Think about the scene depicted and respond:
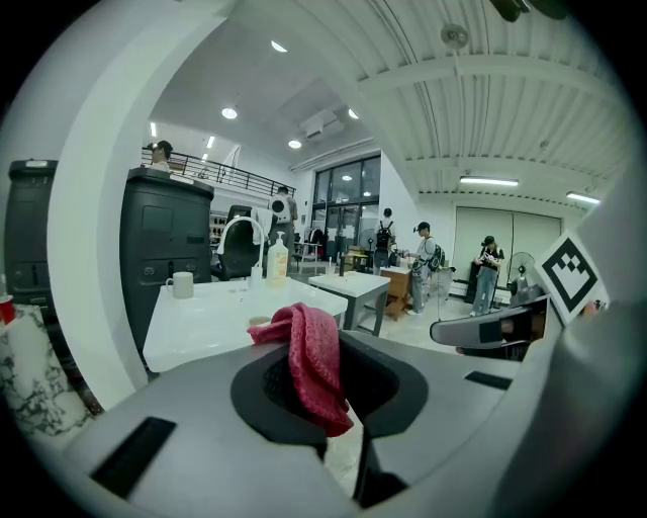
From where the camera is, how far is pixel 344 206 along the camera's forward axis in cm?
613.4

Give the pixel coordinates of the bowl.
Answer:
(260,321)

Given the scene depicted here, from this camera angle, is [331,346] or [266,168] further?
[266,168]

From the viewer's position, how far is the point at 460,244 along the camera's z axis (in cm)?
353.2

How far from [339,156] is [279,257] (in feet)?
21.484

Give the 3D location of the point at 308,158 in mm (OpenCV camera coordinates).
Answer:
(-650, -4595, 6310)

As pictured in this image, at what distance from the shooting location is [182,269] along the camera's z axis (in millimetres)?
665

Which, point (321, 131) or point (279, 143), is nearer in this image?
point (321, 131)

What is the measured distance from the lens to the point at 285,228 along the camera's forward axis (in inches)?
93.81

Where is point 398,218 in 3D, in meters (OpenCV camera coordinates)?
(2.436, -1.286, 4.545)

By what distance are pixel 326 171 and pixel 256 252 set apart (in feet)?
21.903

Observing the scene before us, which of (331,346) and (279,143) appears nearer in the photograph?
(331,346)

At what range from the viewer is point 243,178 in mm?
5311

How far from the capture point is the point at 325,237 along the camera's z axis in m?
6.578

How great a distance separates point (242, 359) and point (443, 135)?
3.113 metres

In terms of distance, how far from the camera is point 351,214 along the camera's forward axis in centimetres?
594.7

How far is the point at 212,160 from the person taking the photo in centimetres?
437.3

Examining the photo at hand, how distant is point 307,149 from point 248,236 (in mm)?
6764
